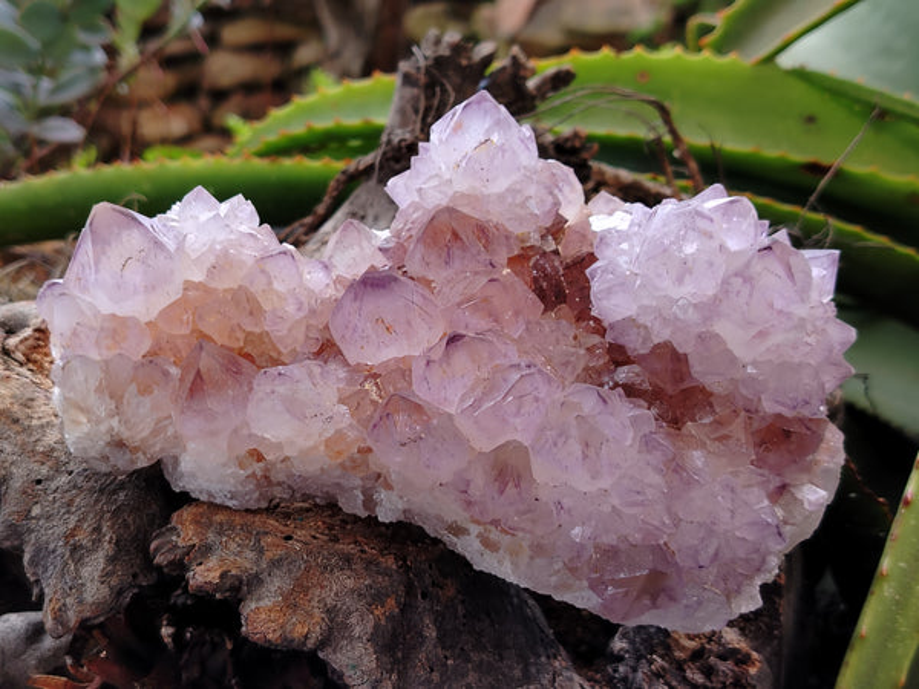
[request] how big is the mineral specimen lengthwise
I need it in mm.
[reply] 130 mm
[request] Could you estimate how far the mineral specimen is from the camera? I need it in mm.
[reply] 197 mm
